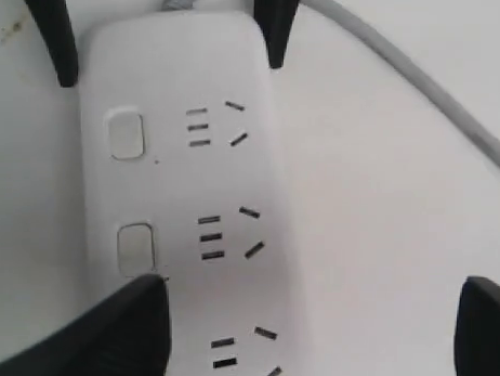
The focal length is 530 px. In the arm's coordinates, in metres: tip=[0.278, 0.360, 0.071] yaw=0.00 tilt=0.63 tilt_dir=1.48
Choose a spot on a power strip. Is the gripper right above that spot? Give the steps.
Power strip: at (185, 198)
Going straight down, the gripper lands at: (294, 343)
Offset right in the picture ≈ -0.039 m
Offset up in the picture ≈ 0.049 m
Picture right, in the arm's axes = (cos(yaw), sin(yaw)) = (cos(0.00), sin(0.00)) = (1.000, 0.000)
Picture up, in the arm's axes = (-sin(yaw), cos(yaw)) = (0.000, 1.000)
Move = offset right × picture right + offset up × picture up = -0.039 × (1.000, 0.000) + 0.049 × (0.000, 1.000) = (-0.039, 0.049) m
Target = tip + move = (0.278, 0.360) + (-0.039, 0.049) = (0.239, 0.409) m
Length of the move = √((-0.039)² + 0.049²) = 0.063 m
Lined up (within 0.02 m)? 0.063 ≥ 0.02, so no
